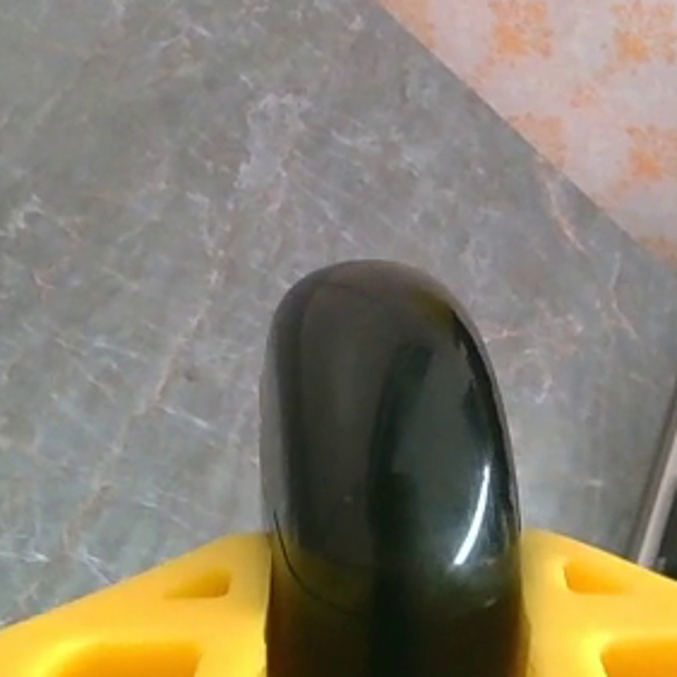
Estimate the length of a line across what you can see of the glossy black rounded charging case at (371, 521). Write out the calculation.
True size ≈ 2.0 cm
Edges: (269, 525), (516, 517)
Size in pixels = √((516 - 269)² + (525 - 517)²) = 247 px
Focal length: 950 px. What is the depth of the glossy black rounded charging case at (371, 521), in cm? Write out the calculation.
Distance from the camera = focal length · true size / size in pixels = 950 · 2.0 / 247 = 7.7 cm
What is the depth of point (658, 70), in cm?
68.2
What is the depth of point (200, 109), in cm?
52.2
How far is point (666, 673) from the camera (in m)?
0.07
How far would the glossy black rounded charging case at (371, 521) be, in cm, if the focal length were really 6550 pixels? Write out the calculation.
Distance from the camera = focal length · true size / size in pixels = 6550 · 2.0 / 247 = 53.0 cm
